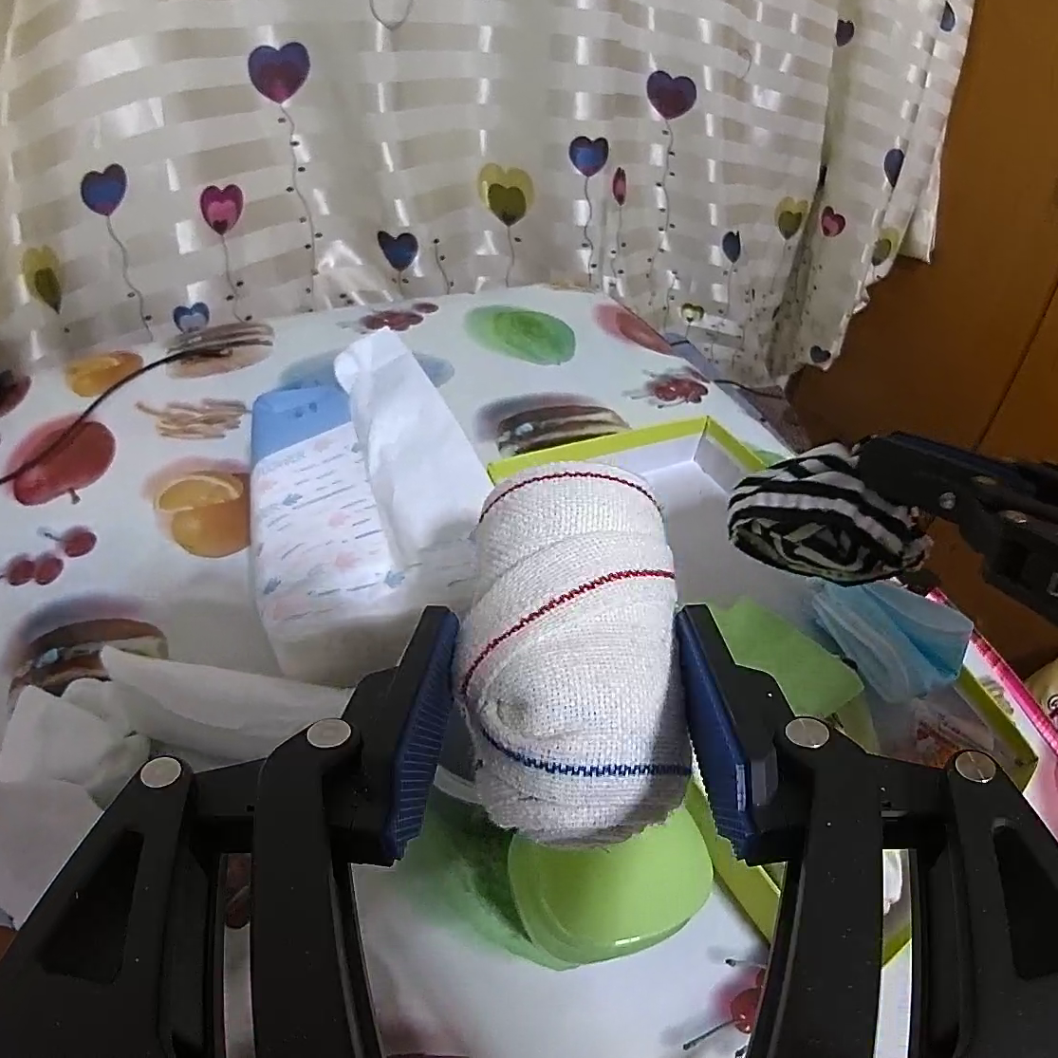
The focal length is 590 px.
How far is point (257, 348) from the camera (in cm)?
40.3
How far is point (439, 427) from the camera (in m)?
0.220
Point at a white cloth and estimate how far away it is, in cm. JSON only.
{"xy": [566, 665], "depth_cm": 9.4}
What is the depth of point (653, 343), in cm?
48.7
